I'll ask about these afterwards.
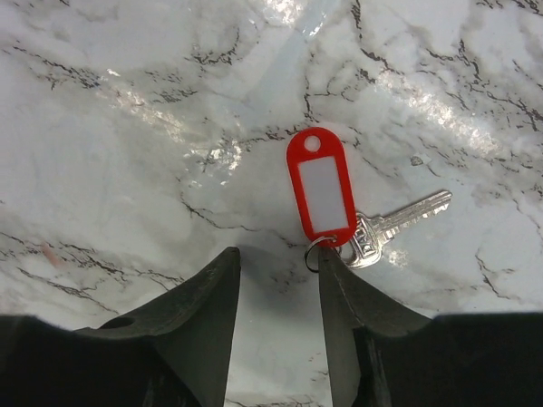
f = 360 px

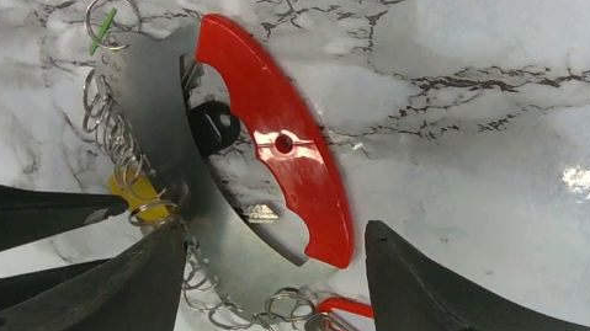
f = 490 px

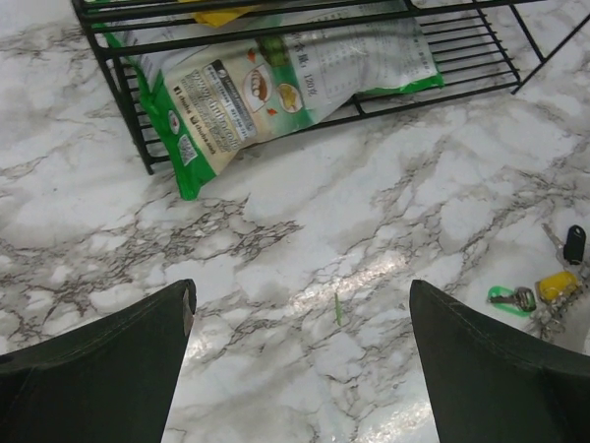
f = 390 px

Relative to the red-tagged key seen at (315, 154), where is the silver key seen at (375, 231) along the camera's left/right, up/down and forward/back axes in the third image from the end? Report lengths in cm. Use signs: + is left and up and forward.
[-2.6, -3.0, 1.1]
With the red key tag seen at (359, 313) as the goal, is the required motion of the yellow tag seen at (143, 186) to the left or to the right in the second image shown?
right
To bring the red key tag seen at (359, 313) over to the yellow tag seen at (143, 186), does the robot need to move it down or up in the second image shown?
up
